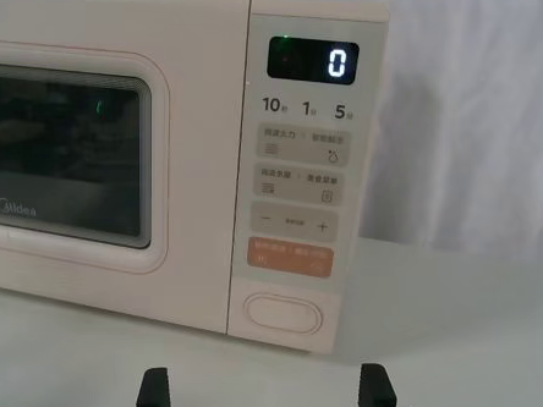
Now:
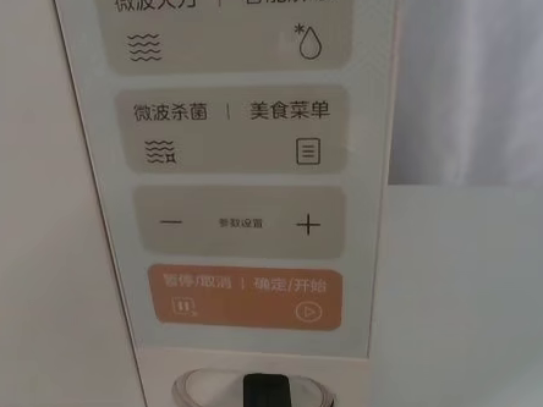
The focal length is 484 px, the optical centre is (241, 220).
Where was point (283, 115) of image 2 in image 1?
[319, 181]
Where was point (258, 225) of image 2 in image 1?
[302, 224]
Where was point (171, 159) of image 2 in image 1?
[272, 191]
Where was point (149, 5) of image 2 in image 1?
[277, 134]
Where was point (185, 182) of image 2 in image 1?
[275, 202]
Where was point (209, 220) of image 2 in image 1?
[282, 219]
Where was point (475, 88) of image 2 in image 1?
[442, 183]
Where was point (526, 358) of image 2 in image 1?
[432, 336]
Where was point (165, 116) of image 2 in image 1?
[273, 174]
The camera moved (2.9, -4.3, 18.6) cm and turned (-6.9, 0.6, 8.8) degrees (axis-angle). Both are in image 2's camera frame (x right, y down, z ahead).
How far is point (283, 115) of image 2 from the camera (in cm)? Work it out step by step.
Match in image 1: (319, 181)
Lens distortion: small
With the camera's turn undone = (319, 181) rotated by (6.9, -0.6, -8.8) degrees = (304, 110)
Shift in x = 304 - 283 = 21 px
Pixels from centre = 304 - 241 = 63 px
Depth = (focal length * move right - pixels from centre * move ahead) / shift = (484 * 2.9 - 63 * 18.6) / 21 = (1403.6 - 1171.8) / 21 = 231.8 / 21 = 11.0 cm
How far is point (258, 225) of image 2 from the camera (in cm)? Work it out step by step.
Match in image 1: (302, 224)
Lens distortion: small
With the camera's turn undone = (302, 224) rotated by (6.9, -0.6, -8.8) degrees = (293, 157)
Shift in y = 157 - 225 = -68 px
Pixels from centre = 157 - 220 = -63 px
Depth = (focal length * move down - pixels from centre * move ahead) / shift = (484 * (-4.3) - (-63) * 18.6) / (-68) = (-2081.2 - (-1171.8)) / (-68) = -909.4 / (-68) = 13.4 cm
